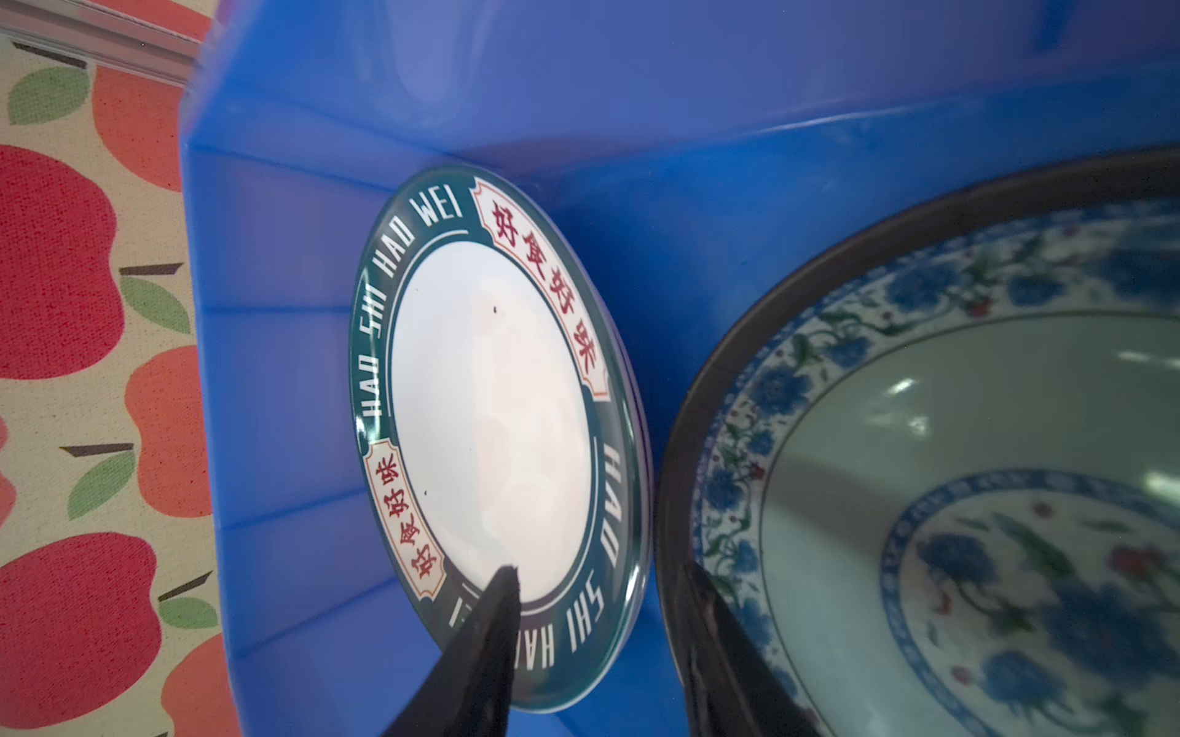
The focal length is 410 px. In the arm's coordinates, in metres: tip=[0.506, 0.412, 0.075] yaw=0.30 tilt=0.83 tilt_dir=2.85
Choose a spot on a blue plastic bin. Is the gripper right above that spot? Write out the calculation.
Blue plastic bin: at (694, 193)
Going straight down, the gripper lands at: (631, 560)
Offset right in the picture ≈ 0.004 m
Offset up in the picture ≈ 0.092 m
Picture right, in the arm's axes = (cos(yaw), sin(yaw)) = (cos(0.30), sin(0.30)) = (0.955, 0.296)
Picture up, in the arm's axes = (-sin(yaw), cos(yaw)) = (-0.296, 0.955)
Move = offset right × picture right + offset up × picture up = 0.004 × (0.955, 0.296) + 0.092 × (-0.296, 0.955) = (-0.023, 0.089) m
Goal = tip + move = (0.506, 0.412) + (-0.023, 0.089) = (0.483, 0.501) m
Distance to move = √((-0.023)² + 0.089²) = 0.092 m
Lined up (within 0.02 m)? 0.092 ≥ 0.02, so no
